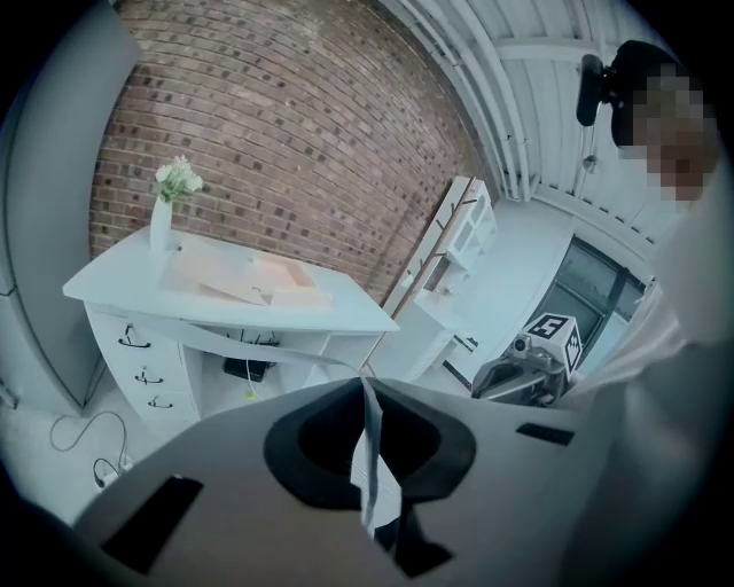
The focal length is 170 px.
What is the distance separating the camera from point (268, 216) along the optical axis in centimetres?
79.2

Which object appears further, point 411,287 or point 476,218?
point 476,218

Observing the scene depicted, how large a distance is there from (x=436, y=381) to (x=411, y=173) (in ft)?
7.00

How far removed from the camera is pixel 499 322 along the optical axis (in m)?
1.81

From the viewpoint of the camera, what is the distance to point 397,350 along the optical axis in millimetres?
1418

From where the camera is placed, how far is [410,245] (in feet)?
4.87

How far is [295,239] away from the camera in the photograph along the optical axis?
3.076 ft

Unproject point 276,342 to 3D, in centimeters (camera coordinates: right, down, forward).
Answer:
(-59.7, 32.9, 109.3)

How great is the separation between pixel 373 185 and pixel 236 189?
782 millimetres

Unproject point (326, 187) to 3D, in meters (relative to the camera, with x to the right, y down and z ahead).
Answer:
(-0.211, -0.599, 0.867)

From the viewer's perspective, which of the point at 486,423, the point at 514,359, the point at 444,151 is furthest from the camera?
the point at 444,151

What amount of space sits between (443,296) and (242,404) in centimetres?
197.7

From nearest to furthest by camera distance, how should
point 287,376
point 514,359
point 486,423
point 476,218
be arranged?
1. point 486,423
2. point 514,359
3. point 287,376
4. point 476,218

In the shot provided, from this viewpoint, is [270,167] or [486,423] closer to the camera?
[486,423]

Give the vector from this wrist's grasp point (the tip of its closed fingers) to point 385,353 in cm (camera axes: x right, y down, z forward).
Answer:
(18.6, 47.7, 137.9)

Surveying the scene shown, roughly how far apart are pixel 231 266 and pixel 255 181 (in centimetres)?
45.4

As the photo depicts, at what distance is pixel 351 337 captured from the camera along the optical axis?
1.02 metres

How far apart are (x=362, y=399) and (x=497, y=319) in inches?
95.02

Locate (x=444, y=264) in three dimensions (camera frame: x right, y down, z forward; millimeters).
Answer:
(904, -339, 1833)

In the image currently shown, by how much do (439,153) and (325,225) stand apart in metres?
1.11

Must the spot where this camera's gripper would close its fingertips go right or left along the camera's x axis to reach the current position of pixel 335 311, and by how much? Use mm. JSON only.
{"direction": "left", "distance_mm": 123}

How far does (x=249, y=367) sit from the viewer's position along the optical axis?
3.063ft

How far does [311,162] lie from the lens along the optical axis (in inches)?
29.54

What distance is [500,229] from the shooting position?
1.88m

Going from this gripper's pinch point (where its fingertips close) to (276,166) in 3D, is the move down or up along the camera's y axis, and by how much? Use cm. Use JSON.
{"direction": "up", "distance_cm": 67.8}

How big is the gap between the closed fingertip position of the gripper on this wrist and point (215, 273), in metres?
0.55

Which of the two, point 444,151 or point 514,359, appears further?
point 444,151
